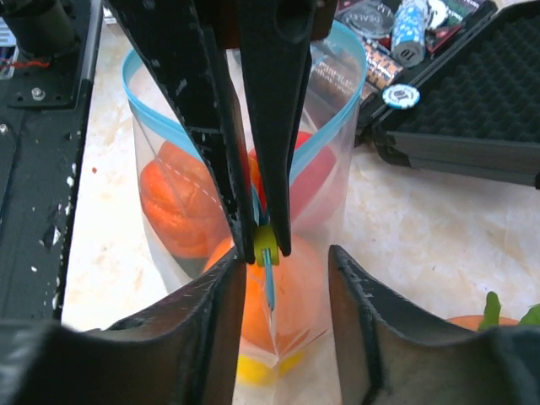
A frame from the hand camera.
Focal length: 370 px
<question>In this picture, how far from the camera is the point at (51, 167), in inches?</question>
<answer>15.9in</answer>
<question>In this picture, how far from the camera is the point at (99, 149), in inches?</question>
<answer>16.6in</answer>
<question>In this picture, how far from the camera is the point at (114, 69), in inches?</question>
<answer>18.7in</answer>
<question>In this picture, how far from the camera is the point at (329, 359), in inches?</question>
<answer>12.8in</answer>
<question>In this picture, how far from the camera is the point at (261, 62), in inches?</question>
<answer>3.3in</answer>
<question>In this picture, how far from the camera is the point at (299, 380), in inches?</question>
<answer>12.5in</answer>
